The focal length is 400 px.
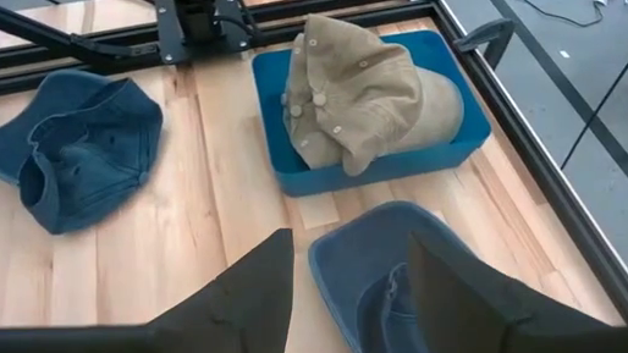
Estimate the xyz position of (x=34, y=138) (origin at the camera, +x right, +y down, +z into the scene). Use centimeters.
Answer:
(-34.4, -4.7, 48.7)

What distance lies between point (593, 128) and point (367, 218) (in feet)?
5.333

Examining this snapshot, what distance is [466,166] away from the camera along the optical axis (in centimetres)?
50.7

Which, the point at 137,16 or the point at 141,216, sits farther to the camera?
the point at 137,16

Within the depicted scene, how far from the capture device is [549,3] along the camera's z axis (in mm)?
2066

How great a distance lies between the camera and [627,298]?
0.412 m

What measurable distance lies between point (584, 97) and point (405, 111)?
5.672 ft

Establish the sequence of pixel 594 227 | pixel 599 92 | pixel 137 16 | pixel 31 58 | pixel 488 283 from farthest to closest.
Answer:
pixel 599 92 > pixel 137 16 > pixel 31 58 > pixel 594 227 > pixel 488 283

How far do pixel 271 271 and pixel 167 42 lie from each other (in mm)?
588

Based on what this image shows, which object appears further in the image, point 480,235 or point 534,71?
point 534,71

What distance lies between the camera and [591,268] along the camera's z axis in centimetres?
43.9

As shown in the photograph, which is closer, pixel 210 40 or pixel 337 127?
pixel 337 127

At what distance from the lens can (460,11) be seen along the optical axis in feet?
6.640

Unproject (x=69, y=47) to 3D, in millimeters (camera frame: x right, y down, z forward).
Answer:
(-328, -174, 529)

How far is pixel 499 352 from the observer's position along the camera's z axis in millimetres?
63

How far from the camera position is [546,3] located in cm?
206.6

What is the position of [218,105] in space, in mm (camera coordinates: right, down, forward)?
(-134, -99, 556)

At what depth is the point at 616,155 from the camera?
5.102ft

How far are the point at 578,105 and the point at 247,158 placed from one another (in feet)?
5.686

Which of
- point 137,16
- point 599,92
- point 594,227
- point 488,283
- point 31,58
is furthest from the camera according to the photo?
point 599,92

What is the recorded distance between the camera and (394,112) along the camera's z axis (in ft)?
1.328

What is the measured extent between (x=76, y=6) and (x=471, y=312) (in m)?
0.787

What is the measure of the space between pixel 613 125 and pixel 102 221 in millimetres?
1928
